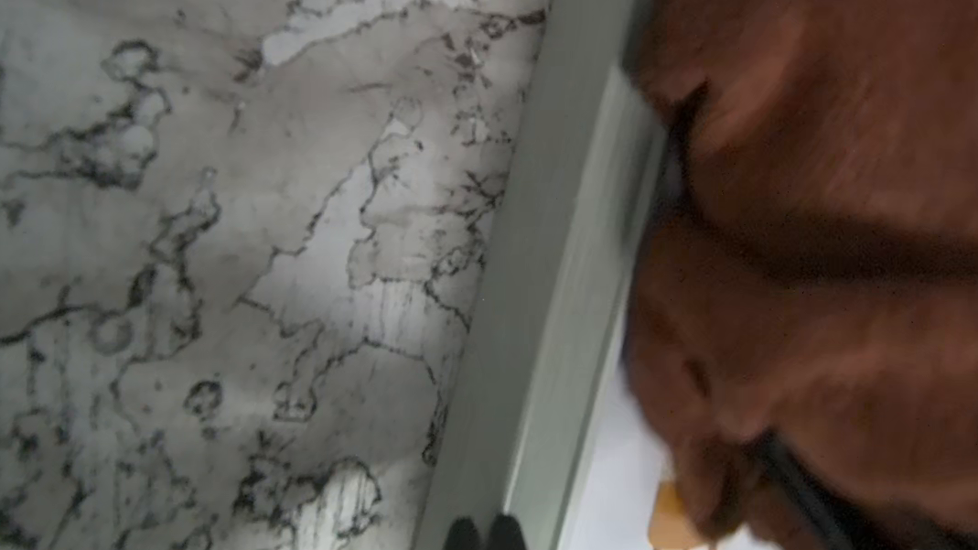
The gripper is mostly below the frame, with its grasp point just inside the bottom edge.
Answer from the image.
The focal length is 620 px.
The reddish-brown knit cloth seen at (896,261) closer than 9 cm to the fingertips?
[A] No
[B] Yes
B
